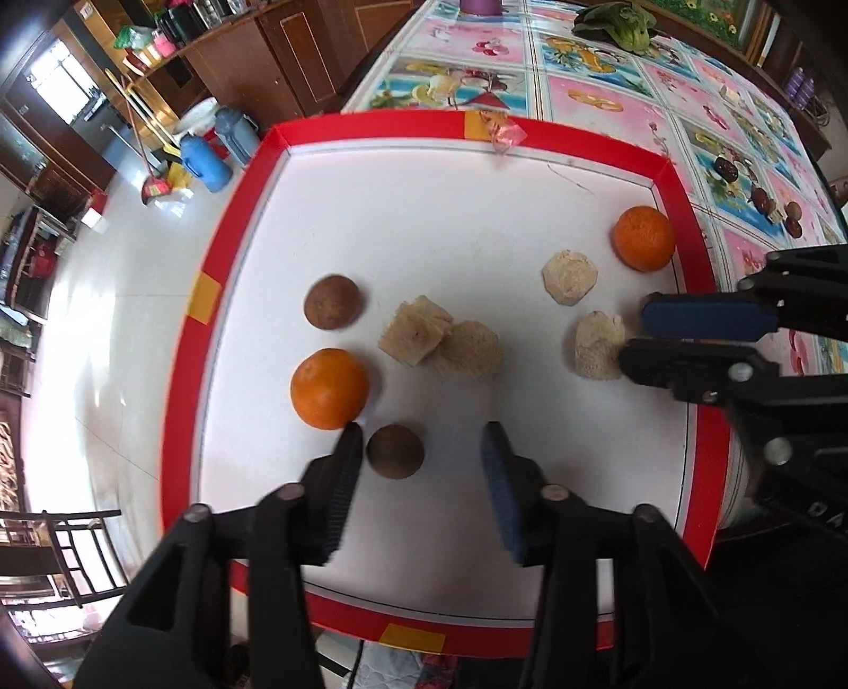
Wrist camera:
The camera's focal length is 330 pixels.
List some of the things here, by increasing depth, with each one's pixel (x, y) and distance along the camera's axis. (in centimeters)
- orange fruit: [329, 389]; 11.5 cm
- beige dried chunk: [600, 337]; 11.6 cm
- brown round ball: [394, 451]; 11.6 cm
- beige dried chunk: [411, 336]; 11.7 cm
- beige dried chunk: [426, 308]; 12.2 cm
- orange fruit: [643, 238]; 12.3 cm
- beige dried chunk: [471, 349]; 12.6 cm
- beige dried chunk: [568, 276]; 13.2 cm
- brown round ball: [334, 302]; 13.2 cm
- blue thermos: [198, 157]; 101.9 cm
- blue thermos: [238, 132]; 102.8 cm

